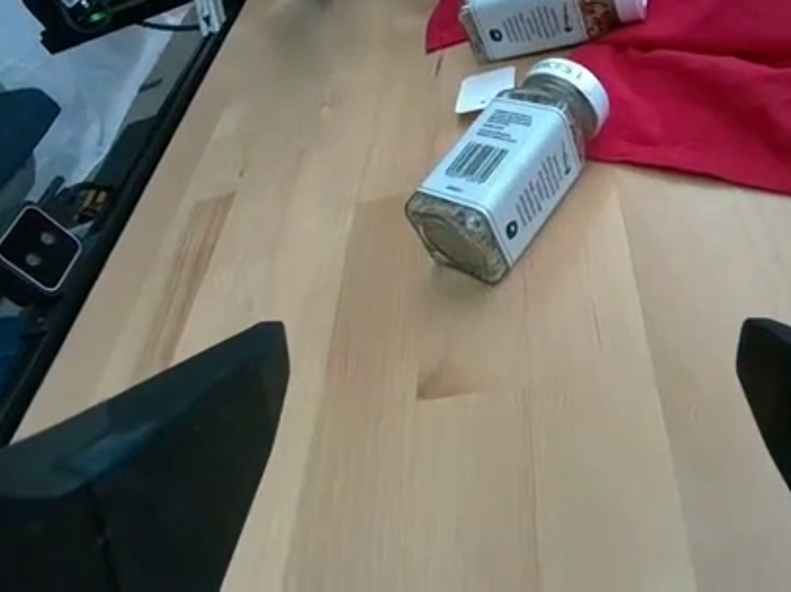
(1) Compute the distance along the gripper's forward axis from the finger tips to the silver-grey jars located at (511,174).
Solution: 16.6 cm forward.
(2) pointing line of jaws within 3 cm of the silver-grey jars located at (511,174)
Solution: yes
